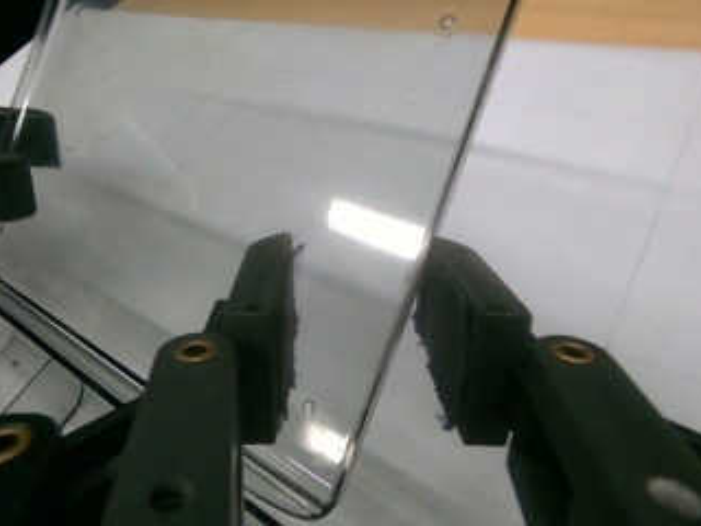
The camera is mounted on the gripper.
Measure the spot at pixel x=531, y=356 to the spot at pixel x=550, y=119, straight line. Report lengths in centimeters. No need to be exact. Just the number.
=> 17
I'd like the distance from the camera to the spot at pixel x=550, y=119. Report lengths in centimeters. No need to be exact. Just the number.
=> 21
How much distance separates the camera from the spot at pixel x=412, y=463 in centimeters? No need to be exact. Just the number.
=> 14
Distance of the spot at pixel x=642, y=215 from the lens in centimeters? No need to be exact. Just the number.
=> 17
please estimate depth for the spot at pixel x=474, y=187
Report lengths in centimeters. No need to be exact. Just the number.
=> 20
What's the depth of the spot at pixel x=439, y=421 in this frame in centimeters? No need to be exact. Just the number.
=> 14
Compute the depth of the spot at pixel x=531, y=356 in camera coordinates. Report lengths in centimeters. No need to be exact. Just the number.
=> 7
